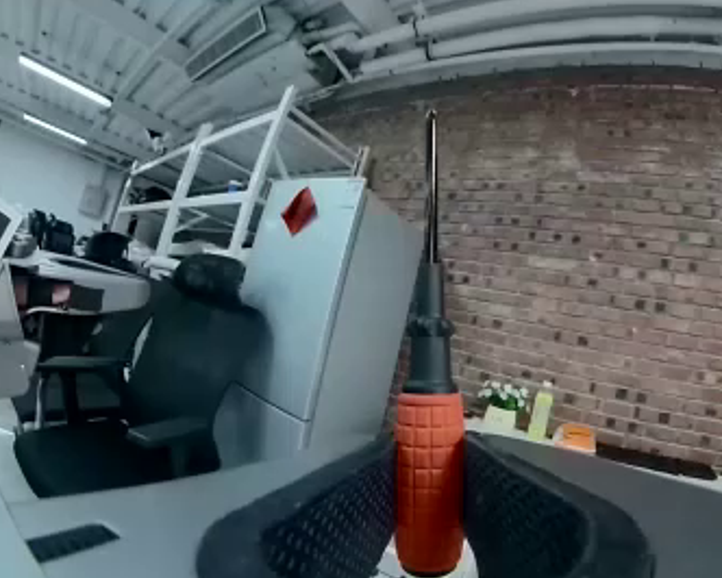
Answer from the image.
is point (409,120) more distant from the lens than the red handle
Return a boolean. True
